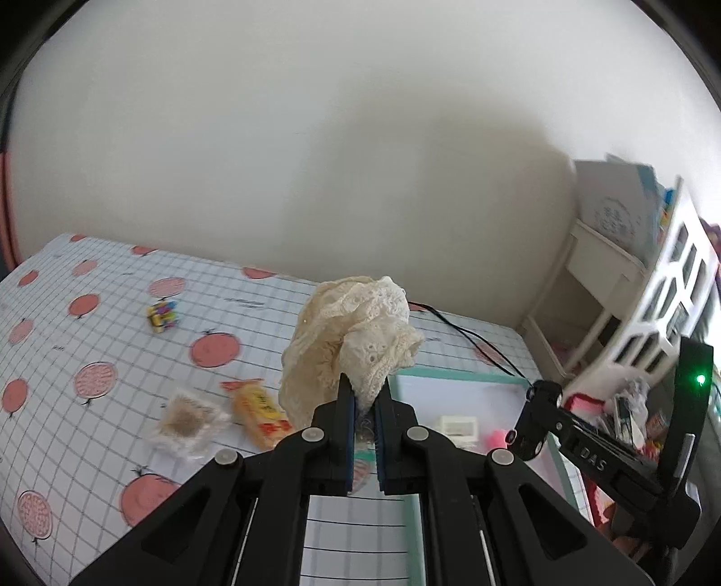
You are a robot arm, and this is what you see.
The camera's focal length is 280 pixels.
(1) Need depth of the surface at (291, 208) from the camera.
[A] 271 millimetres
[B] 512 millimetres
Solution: [B] 512 millimetres
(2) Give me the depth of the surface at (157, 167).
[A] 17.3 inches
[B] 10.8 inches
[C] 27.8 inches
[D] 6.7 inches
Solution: [A] 17.3 inches
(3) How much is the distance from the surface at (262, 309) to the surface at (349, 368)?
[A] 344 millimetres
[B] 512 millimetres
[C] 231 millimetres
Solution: [A] 344 millimetres
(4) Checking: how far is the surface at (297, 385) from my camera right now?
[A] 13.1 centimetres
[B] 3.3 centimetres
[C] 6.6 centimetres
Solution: [A] 13.1 centimetres
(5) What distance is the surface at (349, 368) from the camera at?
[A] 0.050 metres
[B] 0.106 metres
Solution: [B] 0.106 metres
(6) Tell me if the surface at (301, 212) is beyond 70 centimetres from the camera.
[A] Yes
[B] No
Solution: [B] No
